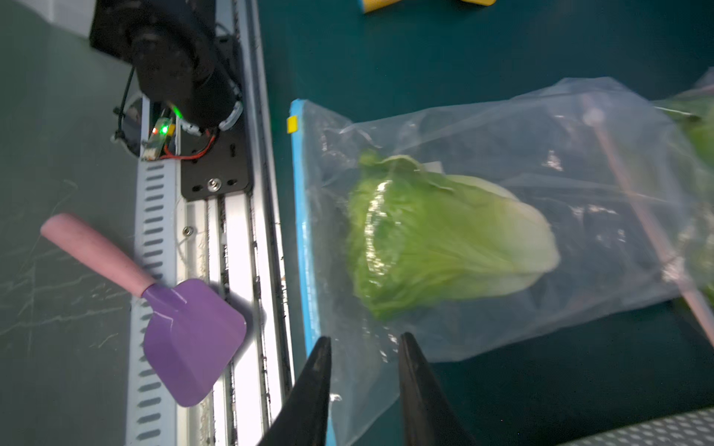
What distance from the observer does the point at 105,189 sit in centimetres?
26.7

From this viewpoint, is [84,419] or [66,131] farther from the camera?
[66,131]

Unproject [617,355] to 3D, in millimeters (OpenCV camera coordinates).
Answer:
(255, 135, 246)

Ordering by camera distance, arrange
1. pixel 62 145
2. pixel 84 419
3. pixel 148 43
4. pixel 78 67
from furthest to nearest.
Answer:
pixel 78 67 > pixel 62 145 > pixel 84 419 > pixel 148 43

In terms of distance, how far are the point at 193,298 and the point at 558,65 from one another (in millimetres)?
514

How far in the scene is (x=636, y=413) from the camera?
23.2 centimetres

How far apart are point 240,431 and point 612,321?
0.370m

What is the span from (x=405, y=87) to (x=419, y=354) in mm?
308

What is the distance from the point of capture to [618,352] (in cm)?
24.6

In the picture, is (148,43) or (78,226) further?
(78,226)

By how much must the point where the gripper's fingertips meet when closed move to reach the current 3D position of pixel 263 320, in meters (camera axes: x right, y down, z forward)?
(-0.092, 0.050, 0.146)

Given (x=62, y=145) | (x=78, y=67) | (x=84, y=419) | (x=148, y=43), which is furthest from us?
(x=78, y=67)

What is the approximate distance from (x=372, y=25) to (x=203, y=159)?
0.908ft

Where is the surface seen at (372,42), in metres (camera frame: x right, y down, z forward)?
(0.021, -0.211, 0.340)

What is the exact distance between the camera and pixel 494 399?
23.2cm

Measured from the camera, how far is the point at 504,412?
0.753ft

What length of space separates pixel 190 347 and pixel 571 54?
56.2cm

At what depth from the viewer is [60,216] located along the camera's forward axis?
227mm

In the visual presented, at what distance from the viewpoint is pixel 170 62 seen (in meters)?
0.187

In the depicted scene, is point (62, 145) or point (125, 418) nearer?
point (125, 418)

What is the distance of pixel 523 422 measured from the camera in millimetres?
228

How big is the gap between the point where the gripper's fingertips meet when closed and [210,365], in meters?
0.181

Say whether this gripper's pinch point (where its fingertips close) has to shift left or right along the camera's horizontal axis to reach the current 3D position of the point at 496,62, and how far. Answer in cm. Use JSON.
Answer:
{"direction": "right", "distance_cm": 18.8}

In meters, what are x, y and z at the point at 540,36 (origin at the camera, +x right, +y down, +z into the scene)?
(0.264, -0.231, 0.358)

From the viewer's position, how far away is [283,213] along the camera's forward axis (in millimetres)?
275

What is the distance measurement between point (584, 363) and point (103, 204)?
1.671 feet

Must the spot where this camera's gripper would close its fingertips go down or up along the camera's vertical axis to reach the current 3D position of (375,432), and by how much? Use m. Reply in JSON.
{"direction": "down", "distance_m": 0.134}
